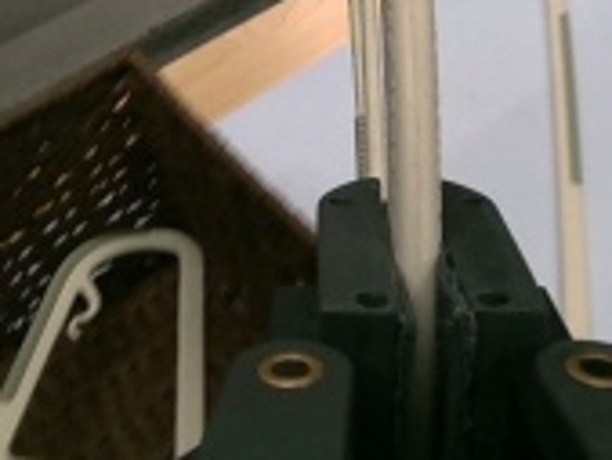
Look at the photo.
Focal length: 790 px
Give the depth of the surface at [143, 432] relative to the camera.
13.7 inches
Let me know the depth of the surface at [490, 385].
3.1 inches
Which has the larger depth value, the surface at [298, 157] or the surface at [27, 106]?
The surface at [298, 157]
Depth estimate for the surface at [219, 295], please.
15.4 inches
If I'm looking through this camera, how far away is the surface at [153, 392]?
14.2 inches
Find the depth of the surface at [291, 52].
21.8 inches
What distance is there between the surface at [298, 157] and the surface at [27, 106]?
6.7 inches
